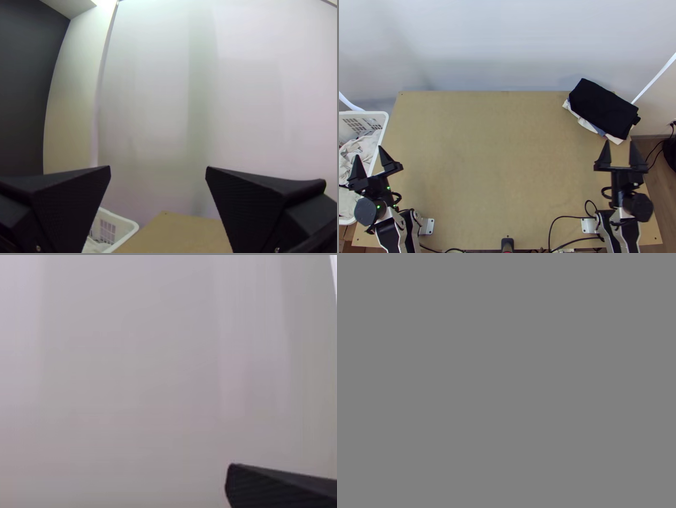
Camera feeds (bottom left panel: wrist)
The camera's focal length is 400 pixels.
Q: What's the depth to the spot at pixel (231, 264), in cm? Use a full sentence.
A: Along the camera's viewing axis, the spot at pixel (231, 264) is 71.2 cm out.
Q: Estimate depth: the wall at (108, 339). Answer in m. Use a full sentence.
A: From the viewpoint of this photo, the wall at (108, 339) is 0.648 m away.
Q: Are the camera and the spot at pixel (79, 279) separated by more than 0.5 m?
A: Yes.
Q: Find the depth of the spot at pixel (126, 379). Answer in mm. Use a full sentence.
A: The range from the camera to the spot at pixel (126, 379) is 650 mm.
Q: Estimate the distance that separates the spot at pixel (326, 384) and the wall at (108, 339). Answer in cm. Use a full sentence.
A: Between the spot at pixel (326, 384) and the wall at (108, 339), the distance is 43.2 cm.
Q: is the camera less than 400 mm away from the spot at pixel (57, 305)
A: No.
